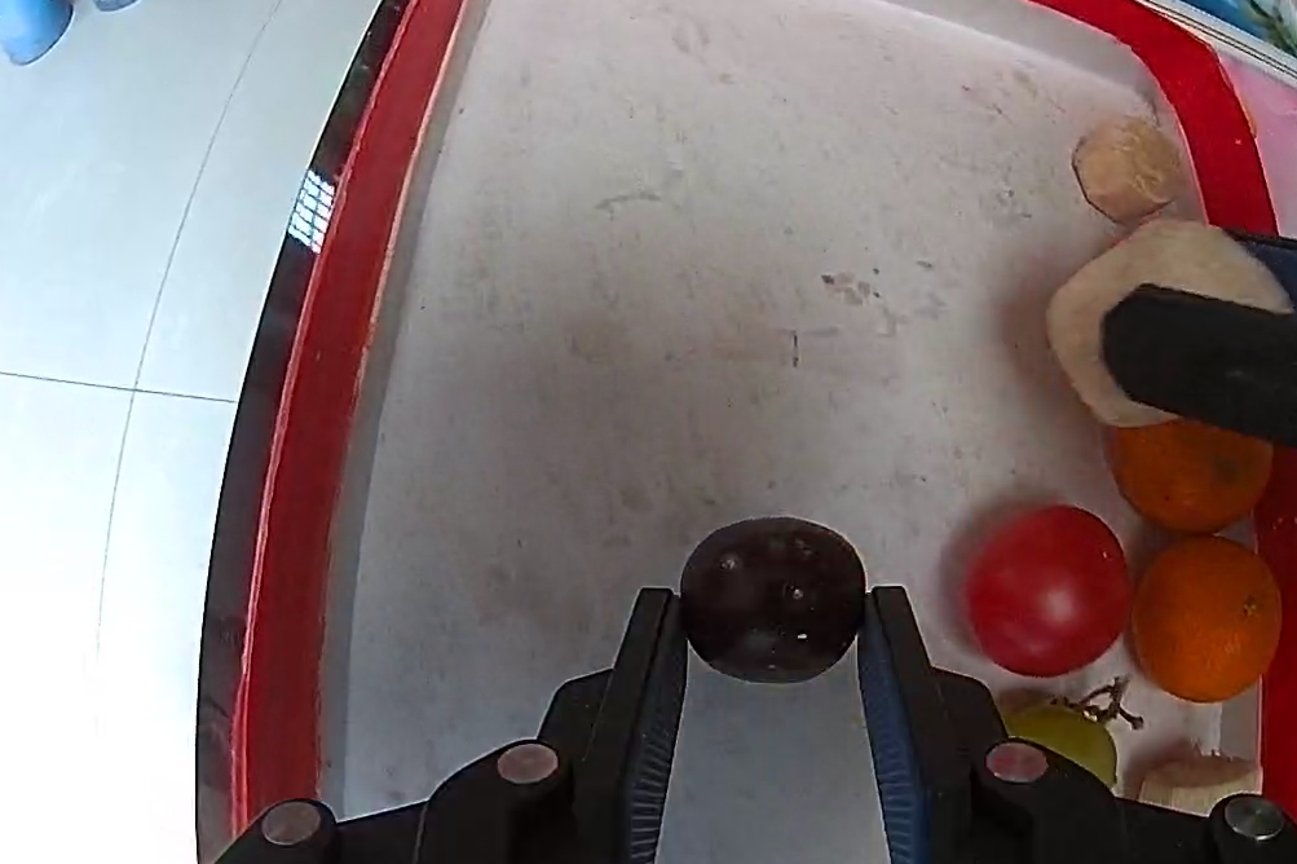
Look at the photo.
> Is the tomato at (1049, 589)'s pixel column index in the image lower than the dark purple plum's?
no
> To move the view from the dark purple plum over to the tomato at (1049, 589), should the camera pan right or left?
right
